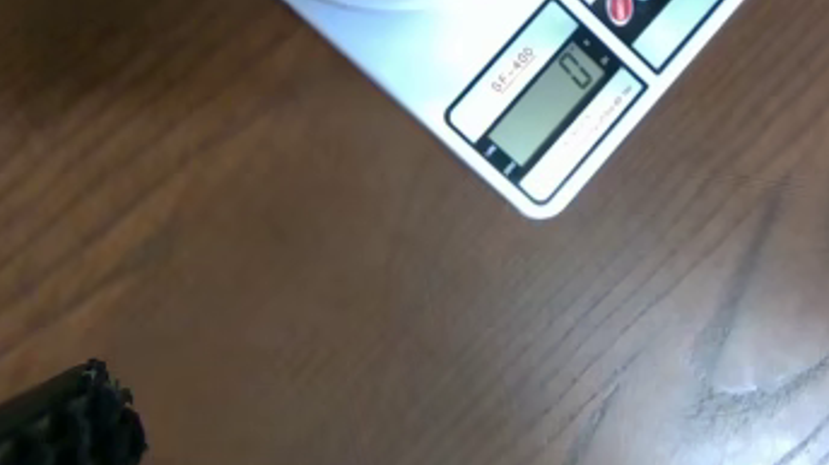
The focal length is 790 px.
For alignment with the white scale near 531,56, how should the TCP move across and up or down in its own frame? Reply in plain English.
In the end effector's frame, pointing the fingers straight at the white scale near 531,56 calls for a shift of 11 mm right and 35 mm down.

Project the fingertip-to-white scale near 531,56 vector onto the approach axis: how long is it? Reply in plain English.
Measured along the approach axis, the fingertips are short of the white scale near 531,56 by 228 mm.

